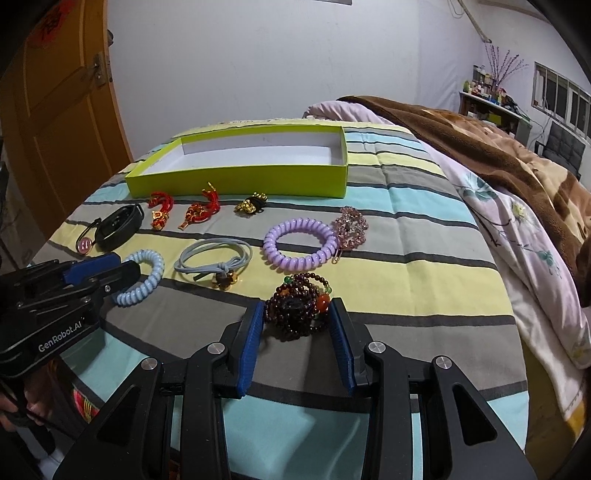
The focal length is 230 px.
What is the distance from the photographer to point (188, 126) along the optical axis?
3.720ft

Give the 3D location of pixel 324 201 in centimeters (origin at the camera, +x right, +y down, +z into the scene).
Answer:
(2.9, -4.4, 20.8)

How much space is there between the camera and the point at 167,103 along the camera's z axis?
3.237ft

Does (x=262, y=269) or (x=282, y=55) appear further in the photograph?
(x=282, y=55)

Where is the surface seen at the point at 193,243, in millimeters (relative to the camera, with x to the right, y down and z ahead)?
(-79, -4, 169)

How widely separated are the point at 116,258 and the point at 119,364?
3.70 inches

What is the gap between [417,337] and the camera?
0.107 metres

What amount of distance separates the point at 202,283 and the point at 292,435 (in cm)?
11.0

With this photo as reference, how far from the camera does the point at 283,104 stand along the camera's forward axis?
3.958ft

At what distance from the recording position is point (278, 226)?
0.175 metres

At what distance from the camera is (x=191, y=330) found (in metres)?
0.119

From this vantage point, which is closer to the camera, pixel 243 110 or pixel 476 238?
pixel 476 238

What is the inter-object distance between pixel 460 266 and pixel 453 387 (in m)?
0.119

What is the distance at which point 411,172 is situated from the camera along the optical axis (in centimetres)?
24.1

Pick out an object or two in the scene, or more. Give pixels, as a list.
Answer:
- dark bead bracelet (295, 308)

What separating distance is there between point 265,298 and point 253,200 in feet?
0.320

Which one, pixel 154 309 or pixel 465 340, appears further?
pixel 154 309

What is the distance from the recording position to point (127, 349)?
0.344 feet
